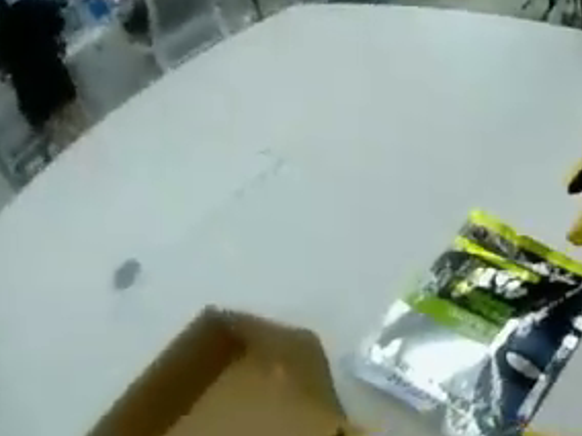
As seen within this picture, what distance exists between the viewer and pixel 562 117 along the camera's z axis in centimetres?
37.9

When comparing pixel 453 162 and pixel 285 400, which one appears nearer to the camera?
pixel 285 400

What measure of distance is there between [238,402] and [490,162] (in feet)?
0.971

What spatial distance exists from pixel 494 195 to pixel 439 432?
20.6 cm

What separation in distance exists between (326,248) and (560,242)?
18.7 cm

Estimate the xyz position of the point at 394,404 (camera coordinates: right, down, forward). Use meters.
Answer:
(0.057, 0.113, 0.240)

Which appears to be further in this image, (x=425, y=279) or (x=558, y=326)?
(x=425, y=279)

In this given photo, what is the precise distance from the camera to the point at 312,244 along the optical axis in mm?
369

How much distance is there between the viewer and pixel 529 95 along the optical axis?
42.8 centimetres

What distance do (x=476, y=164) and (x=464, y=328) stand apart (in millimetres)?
176

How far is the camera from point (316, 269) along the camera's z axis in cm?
34.7

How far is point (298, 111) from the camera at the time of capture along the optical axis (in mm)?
565

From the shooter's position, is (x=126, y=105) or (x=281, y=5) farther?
(x=281, y=5)

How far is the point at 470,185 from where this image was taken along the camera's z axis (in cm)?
35.3

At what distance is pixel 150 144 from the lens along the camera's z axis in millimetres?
671

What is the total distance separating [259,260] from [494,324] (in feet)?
0.675

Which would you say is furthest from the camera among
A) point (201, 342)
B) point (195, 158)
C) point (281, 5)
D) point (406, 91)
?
point (281, 5)

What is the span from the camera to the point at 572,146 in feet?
1.124

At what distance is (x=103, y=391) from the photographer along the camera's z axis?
1.117ft

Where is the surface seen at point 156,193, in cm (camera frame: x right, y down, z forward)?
(-17.6, -3.2, 54.2)

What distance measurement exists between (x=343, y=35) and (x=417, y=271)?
580 mm

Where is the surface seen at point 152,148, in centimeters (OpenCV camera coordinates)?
(-22.4, -10.7, 65.6)

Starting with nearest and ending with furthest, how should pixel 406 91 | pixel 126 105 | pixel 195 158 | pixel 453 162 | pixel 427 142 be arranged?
1. pixel 453 162
2. pixel 427 142
3. pixel 406 91
4. pixel 195 158
5. pixel 126 105
